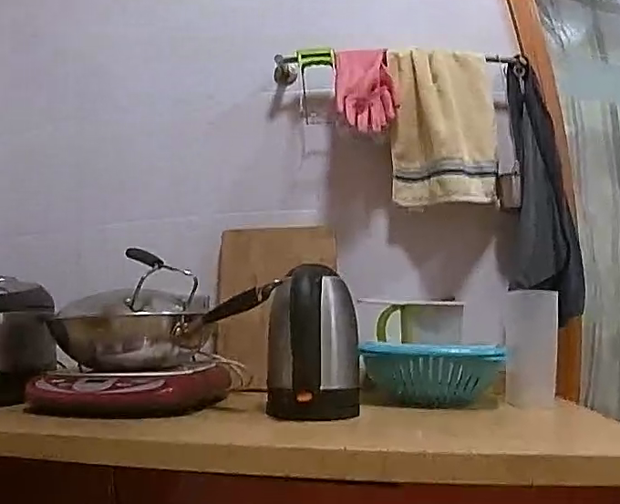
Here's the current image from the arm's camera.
* **the kettle @ <312, 347> z distance from camera (millimeters):** 803
* **farther from camera (the towel @ <444, 128> vs the teal colander @ <430, 370>):** towel
* **nearer of the lidded wok @ <134, 329> and the counter @ <339, 447>:** counter
* **range to the red hob @ <125, 393> (millimeters):** 788
* **which farther the point at <229, 157> or the point at <559, 211>:** point at <229, 157>
* **viewer distance to the point at <124, 450> (millimeters):** 655
* **the point at <594, 250> z-depth (millimeters):** 1436
